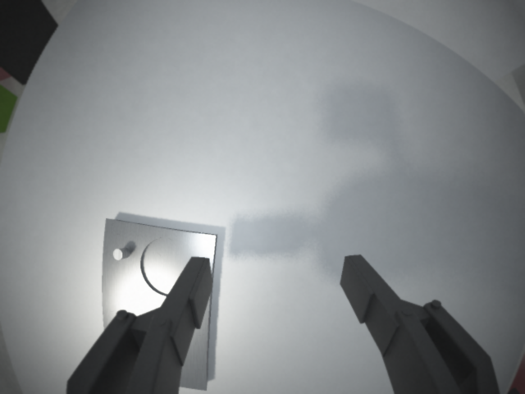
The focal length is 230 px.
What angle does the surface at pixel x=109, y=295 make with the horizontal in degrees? 0
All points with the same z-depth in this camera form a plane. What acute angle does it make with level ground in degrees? 11
